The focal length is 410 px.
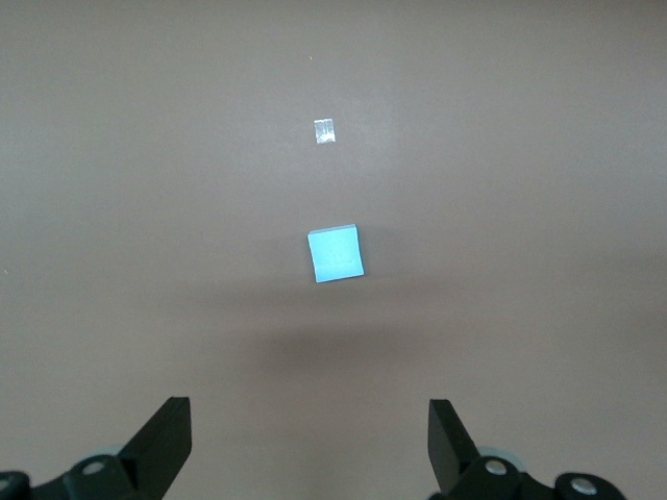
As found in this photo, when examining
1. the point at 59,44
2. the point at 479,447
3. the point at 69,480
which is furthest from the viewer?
the point at 479,447

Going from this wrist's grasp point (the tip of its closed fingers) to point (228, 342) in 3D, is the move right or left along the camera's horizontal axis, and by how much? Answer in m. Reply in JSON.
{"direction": "left", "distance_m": 0.142}

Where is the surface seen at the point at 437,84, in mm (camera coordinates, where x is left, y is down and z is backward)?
(-130, -219, -519)

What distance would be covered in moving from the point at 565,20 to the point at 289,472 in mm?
724

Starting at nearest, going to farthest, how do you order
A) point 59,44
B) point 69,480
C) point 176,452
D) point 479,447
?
point 69,480
point 176,452
point 59,44
point 479,447

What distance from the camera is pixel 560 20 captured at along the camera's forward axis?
1.667 feet

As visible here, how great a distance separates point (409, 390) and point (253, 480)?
26.9 centimetres

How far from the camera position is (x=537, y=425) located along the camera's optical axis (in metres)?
0.588

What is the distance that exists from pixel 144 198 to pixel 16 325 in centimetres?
26.1

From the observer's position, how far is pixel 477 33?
510 mm

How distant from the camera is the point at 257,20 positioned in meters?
0.506

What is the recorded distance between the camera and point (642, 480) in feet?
1.973

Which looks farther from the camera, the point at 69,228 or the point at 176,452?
the point at 69,228

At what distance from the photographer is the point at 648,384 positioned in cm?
58.1

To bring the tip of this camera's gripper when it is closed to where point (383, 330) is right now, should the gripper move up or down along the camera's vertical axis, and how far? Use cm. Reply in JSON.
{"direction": "down", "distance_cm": 4.5}

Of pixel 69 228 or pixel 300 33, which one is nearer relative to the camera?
pixel 300 33

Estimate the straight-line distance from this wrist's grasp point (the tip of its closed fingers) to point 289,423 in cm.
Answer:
46.3

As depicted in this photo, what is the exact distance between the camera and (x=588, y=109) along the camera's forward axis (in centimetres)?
52.5

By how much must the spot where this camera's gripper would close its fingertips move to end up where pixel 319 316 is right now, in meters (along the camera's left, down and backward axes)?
(0.014, 0.023, -0.399)

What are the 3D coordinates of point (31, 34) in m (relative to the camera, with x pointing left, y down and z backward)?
(0.384, -0.277, -0.506)

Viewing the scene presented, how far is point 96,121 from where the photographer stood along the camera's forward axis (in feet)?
1.713

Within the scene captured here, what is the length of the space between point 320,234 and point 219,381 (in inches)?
10.52

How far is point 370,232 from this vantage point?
0.547 m

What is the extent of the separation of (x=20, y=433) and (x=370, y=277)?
0.558 m

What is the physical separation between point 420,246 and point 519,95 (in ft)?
0.766

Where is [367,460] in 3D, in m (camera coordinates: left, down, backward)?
(-0.045, 0.306, -0.595)
